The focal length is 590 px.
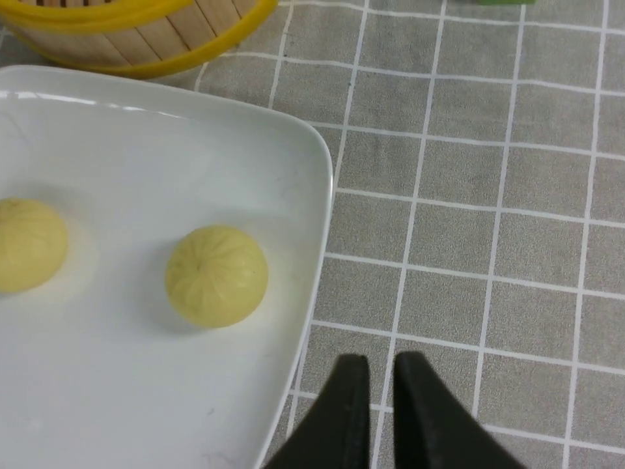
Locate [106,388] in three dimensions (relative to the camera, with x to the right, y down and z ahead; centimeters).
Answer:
(-11.6, 8.7, 34.4)

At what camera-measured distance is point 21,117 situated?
0.389m

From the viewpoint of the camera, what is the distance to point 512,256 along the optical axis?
12.85 inches

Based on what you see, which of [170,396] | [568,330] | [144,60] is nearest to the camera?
[568,330]

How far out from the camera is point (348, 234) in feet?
1.135

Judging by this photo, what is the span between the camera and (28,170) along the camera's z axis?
384mm

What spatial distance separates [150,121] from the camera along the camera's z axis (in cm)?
37.7

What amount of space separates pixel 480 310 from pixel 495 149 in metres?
0.096

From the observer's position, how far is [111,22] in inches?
13.26

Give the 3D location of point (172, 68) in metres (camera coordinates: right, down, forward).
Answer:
(-0.089, -0.106, 0.386)

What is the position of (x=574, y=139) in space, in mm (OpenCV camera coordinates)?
(153, -55, 337)

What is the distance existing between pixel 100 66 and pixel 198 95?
0.072m

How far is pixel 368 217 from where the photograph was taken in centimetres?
34.7

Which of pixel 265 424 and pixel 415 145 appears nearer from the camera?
pixel 265 424

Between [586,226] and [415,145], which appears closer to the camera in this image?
[586,226]

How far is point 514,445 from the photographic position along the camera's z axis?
0.303 meters

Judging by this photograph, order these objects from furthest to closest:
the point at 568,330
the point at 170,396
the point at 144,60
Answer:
the point at 144,60 → the point at 170,396 → the point at 568,330

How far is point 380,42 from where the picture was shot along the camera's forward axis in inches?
14.69

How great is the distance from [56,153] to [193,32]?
115 millimetres

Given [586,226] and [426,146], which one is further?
[426,146]

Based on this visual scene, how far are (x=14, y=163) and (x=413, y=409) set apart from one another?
36.4 centimetres

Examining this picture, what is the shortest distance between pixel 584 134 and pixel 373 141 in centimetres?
12.4

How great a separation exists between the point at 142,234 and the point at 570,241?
0.250 m
